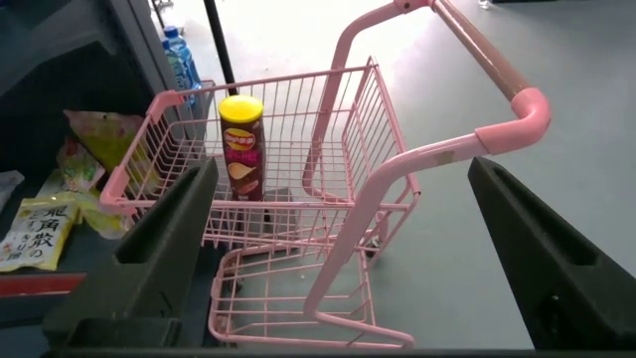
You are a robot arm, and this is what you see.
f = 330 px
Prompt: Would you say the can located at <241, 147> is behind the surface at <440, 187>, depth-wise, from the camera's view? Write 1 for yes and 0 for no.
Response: 0

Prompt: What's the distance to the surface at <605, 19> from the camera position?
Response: 236.7 cm

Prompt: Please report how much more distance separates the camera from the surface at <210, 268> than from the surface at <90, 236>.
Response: 33.2 cm

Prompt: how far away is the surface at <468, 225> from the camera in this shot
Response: 122.7 cm

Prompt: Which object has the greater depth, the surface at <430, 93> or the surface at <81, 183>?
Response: The surface at <430, 93>

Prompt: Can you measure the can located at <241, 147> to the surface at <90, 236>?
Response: 40.5 cm

